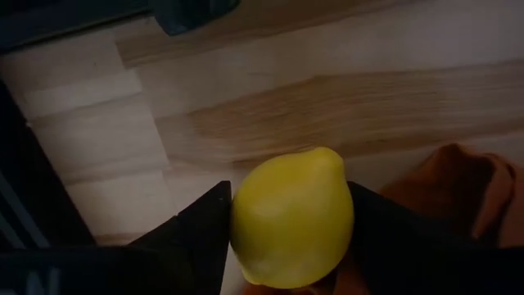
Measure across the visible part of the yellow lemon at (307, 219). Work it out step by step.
Physical size ~ 4.3 cm
Opposite edges: (231, 237), (353, 209)
Size in the image = sqrt((353 - 231)**2 + (237 - 209)**2) = 125 px
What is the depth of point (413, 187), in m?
0.105
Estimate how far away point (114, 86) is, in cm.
10.5
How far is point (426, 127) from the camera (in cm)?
9.8
